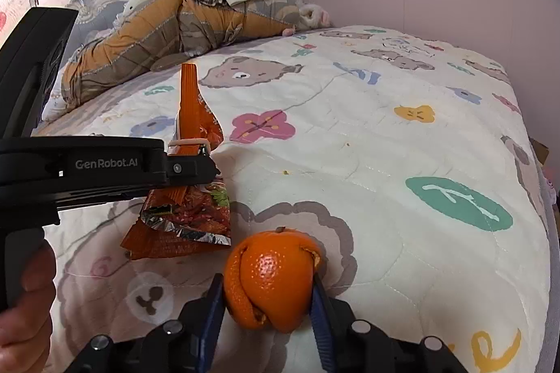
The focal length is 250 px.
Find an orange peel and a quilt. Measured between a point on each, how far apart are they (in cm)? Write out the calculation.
Orange peel: at (269, 280), depth ≈ 10.0 cm
Quilt: at (408, 146), depth ≈ 21.8 cm
Gap in the image plane ≈ 17.3 cm
Depth gap = 21.8 - 10.0 = 11.8 cm
Total distance = √(gap in the image plane² + depth gap²) = √(17.3² + 11.8²) = 20.9 cm
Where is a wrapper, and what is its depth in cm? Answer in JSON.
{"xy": [192, 212], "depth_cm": 14.4}
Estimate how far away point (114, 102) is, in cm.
62.3
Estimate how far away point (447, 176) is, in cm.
18.1
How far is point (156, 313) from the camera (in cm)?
14.0
